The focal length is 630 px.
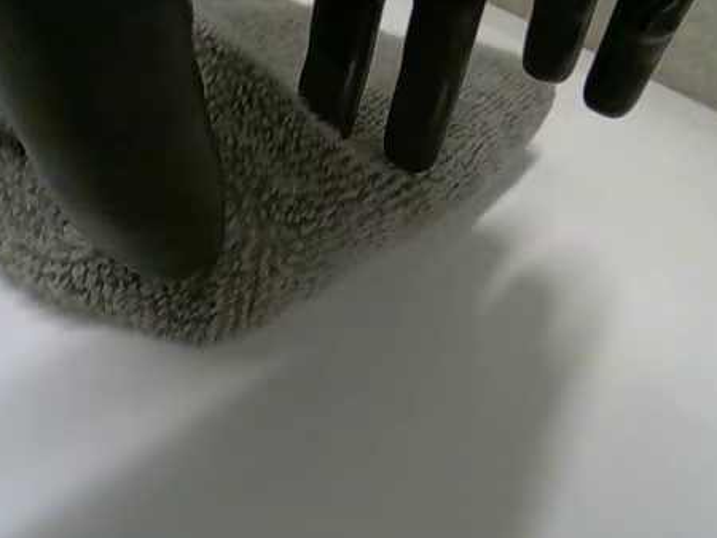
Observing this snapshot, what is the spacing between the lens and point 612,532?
0.670 ft

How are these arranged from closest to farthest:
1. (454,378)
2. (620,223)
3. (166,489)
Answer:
(166,489) → (454,378) → (620,223)

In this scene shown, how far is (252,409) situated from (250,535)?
4.0 centimetres

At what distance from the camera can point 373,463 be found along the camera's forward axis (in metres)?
0.198

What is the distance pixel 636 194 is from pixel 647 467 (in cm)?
19.7

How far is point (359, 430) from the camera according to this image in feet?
0.673

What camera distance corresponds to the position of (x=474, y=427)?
219 mm

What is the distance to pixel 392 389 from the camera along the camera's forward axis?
22.1 cm

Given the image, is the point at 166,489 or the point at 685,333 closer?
the point at 166,489

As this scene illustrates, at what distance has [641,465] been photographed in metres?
0.228

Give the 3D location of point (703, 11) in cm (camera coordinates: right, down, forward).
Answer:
(33.1, -24.7, 58.6)

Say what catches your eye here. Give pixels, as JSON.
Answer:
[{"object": "towel", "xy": [292, 210]}]

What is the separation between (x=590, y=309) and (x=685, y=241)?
109mm

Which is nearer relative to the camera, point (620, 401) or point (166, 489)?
point (166, 489)

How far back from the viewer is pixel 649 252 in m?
0.329

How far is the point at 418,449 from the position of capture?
20.7 centimetres

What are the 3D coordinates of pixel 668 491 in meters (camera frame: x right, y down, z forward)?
(0.110, 0.079, 0.223)

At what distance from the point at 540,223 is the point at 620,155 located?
13.9cm
